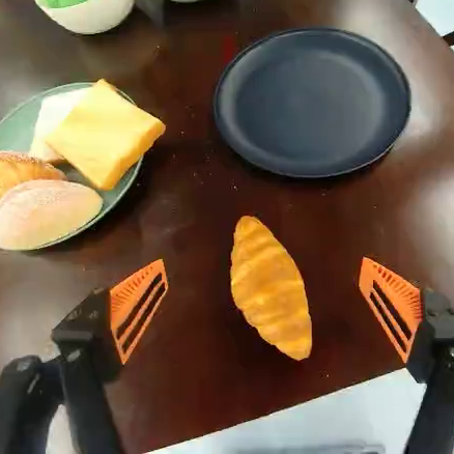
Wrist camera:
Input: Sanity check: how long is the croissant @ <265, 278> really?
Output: About 13.7 cm, I think.
